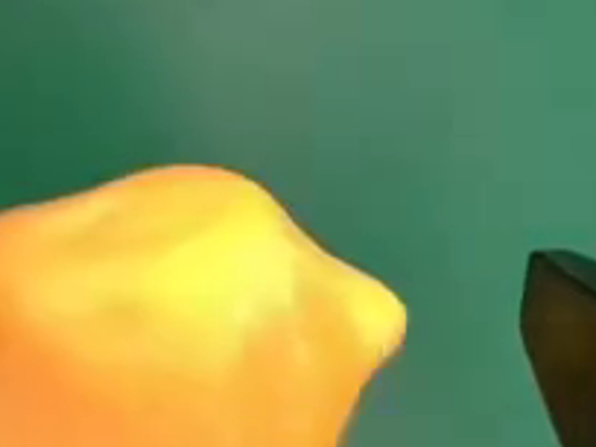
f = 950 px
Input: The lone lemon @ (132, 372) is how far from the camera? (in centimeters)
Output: Around 12.1 centimeters
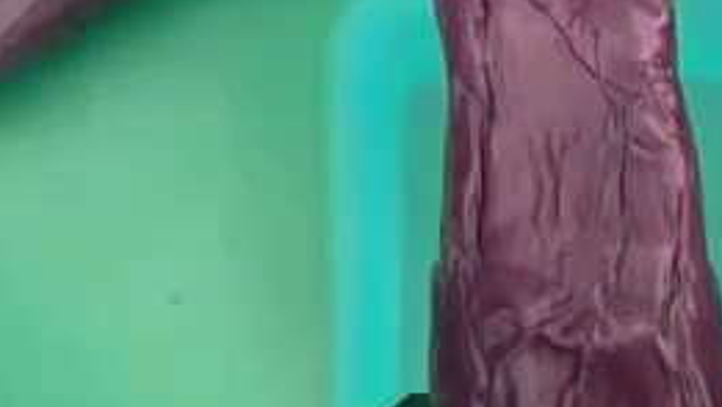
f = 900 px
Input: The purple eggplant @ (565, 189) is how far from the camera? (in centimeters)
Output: Around 8.4 centimeters
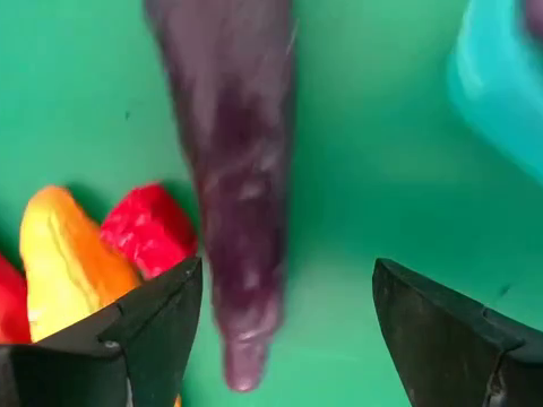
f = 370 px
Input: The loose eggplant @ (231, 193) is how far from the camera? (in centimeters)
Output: Around 10.6 centimeters
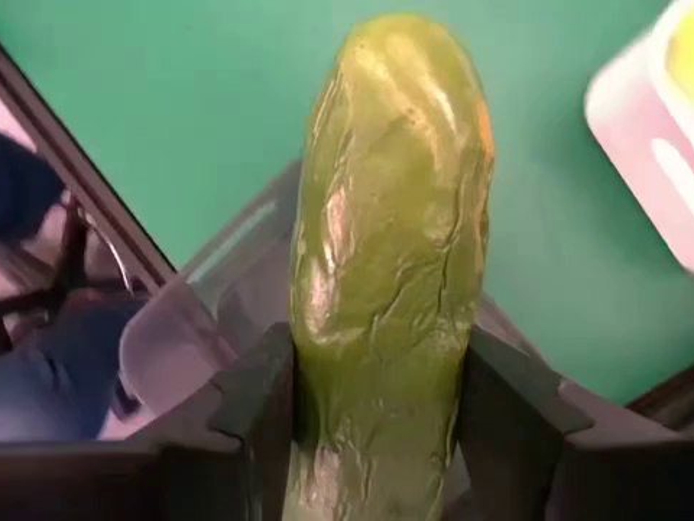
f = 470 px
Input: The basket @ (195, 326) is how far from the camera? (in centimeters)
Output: Around 20.8 centimeters
